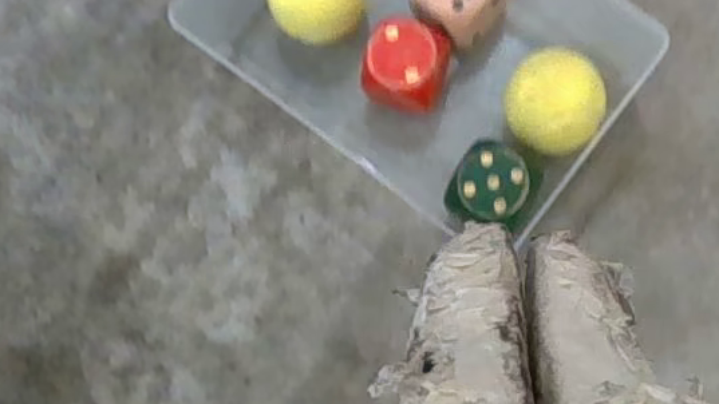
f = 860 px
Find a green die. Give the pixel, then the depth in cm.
(494, 183), 54 cm
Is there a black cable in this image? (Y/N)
N
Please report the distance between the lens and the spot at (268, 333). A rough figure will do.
59 cm
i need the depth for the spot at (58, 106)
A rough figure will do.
65 cm
